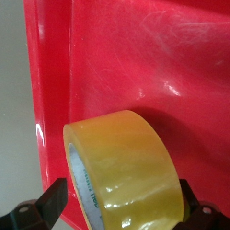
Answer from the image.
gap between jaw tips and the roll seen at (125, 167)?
Roughly 0.057m
